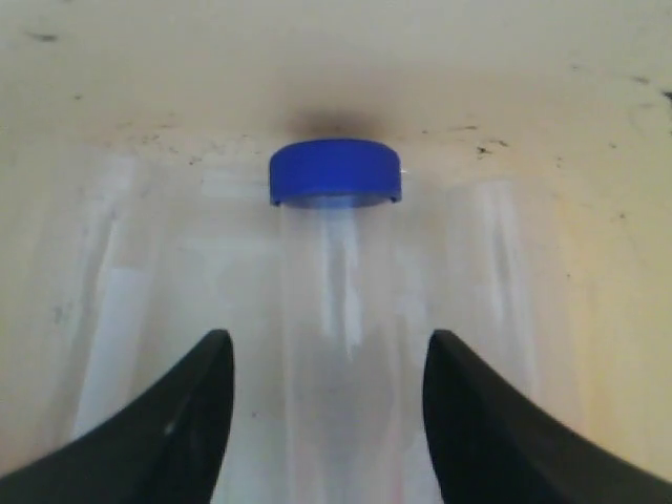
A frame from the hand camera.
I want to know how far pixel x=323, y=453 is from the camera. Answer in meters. approximately 0.151 m
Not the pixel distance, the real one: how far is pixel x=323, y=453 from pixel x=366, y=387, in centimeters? approximately 2.2 cm
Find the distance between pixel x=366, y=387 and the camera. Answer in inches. approximately 6.1 in
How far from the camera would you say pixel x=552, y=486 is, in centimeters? approximately 6.3 cm
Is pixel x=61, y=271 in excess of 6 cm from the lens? yep
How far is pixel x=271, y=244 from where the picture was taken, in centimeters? approximately 15.7 cm
